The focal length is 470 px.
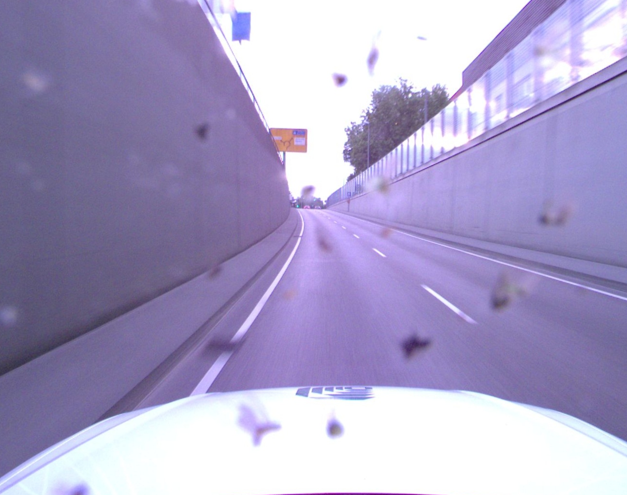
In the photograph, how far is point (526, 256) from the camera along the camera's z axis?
14185 millimetres

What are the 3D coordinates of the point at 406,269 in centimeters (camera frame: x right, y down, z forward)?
(258, 54, 1274)

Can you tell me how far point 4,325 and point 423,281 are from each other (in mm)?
8222

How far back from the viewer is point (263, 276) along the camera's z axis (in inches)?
448

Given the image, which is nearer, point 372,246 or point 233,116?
point 233,116

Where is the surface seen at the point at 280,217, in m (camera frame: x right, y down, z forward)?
(-2.15, -2.11, 32.47)

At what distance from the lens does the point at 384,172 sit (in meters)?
48.4

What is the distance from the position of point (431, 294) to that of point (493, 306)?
127 cm

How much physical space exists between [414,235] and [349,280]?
1744 centimetres

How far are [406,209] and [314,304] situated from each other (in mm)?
29099

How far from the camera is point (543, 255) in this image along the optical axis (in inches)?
567

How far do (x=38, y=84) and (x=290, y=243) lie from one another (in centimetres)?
1740

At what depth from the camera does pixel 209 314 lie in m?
6.41

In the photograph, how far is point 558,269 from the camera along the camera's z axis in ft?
36.3

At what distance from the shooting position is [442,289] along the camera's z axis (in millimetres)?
9437

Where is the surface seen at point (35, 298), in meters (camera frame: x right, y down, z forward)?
(-2.52, 0.44, 4.42)

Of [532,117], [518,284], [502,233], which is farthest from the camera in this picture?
[502,233]

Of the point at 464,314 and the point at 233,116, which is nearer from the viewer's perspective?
the point at 464,314

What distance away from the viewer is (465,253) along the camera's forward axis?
17.2 meters

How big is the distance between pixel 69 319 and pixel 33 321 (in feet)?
2.09

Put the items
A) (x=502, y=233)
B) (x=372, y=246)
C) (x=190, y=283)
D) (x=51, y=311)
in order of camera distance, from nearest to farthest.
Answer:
(x=51, y=311) < (x=190, y=283) < (x=502, y=233) < (x=372, y=246)

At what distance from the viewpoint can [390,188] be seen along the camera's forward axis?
43429mm

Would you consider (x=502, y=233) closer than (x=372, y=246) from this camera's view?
Yes
